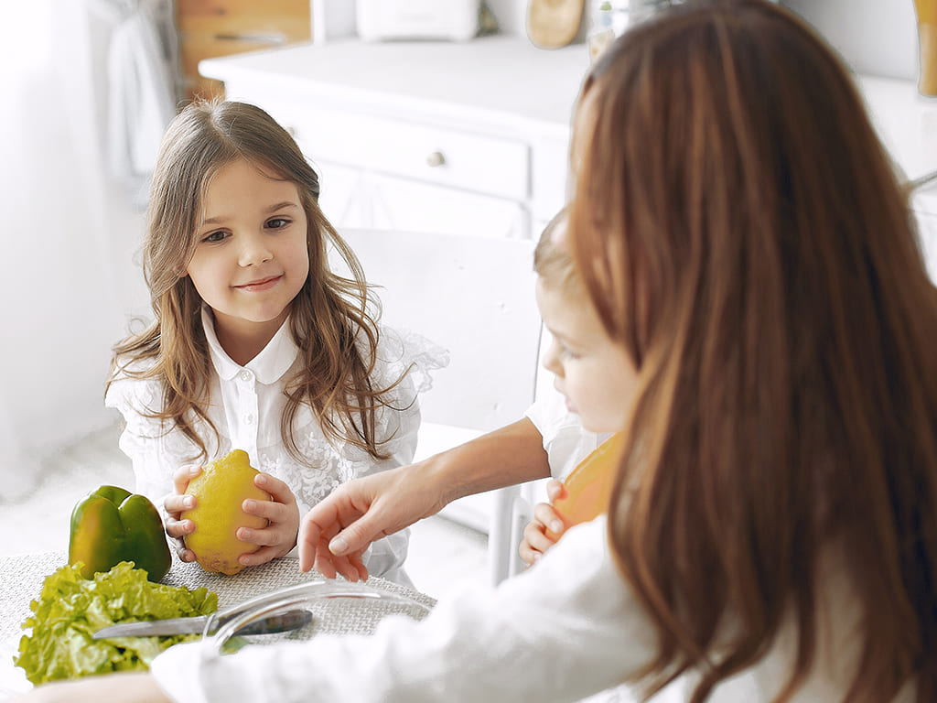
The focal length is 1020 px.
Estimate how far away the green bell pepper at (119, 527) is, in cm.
80.6
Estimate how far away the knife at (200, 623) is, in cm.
66.9
